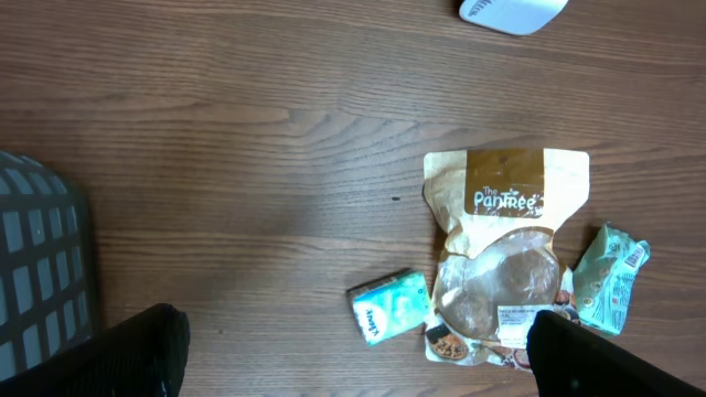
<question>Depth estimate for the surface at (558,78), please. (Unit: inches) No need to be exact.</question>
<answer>16 in</answer>
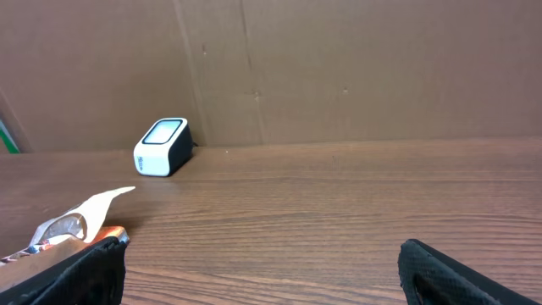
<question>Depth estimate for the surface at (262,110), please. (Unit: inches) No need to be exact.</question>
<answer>25 in</answer>
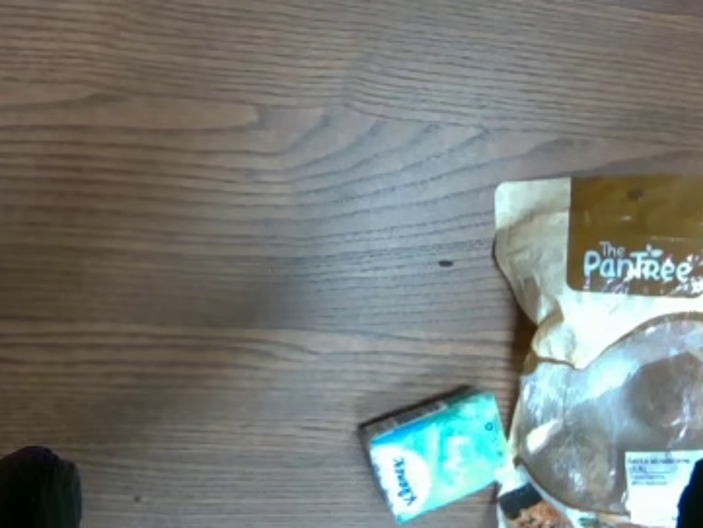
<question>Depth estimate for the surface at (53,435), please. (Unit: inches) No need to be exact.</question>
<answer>14 in</answer>
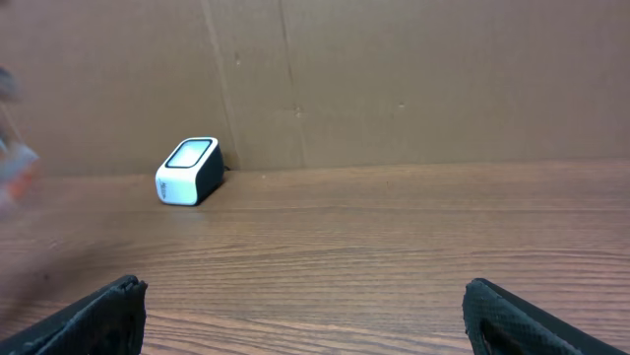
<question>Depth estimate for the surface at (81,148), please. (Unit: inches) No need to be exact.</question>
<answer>31 in</answer>
